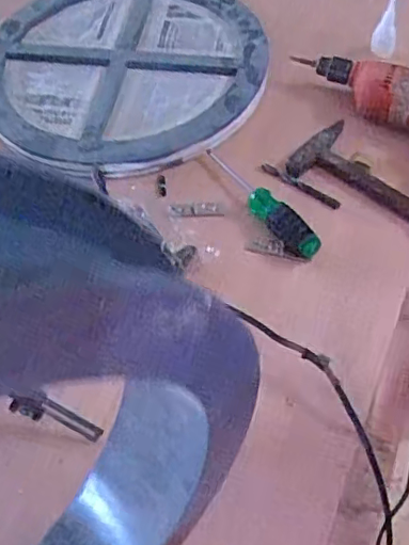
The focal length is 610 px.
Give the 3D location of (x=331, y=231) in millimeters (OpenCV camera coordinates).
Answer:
(151, -48, 728)

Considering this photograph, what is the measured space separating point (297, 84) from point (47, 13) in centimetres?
41.6

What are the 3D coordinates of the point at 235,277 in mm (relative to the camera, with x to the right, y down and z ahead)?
(36, 6, 701)

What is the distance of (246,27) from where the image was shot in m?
0.886

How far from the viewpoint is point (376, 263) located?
2.368 feet

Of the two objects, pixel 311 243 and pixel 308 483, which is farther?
pixel 311 243

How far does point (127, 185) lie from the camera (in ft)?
2.512

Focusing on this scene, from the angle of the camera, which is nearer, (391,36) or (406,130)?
(406,130)

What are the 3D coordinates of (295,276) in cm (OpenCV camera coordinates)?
(10.7, 0.5, 71.7)

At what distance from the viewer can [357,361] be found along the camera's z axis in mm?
697

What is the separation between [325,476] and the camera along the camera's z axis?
1.891 ft

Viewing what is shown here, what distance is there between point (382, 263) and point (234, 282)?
17.9 cm

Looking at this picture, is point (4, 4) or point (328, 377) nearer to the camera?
point (328, 377)

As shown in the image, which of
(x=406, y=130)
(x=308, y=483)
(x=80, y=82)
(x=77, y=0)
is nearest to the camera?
(x=308, y=483)

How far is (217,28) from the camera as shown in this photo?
0.905 meters

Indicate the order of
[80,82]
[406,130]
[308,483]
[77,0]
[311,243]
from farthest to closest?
[77,0]
[80,82]
[406,130]
[311,243]
[308,483]

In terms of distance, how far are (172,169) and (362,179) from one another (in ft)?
0.771

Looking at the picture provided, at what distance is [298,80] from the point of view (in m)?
0.837

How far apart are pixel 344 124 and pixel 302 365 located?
1.163ft

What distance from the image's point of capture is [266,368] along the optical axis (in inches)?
23.69

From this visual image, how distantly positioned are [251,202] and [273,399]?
0.240 m

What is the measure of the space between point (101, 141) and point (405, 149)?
380mm

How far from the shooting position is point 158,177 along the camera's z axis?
2.534 ft
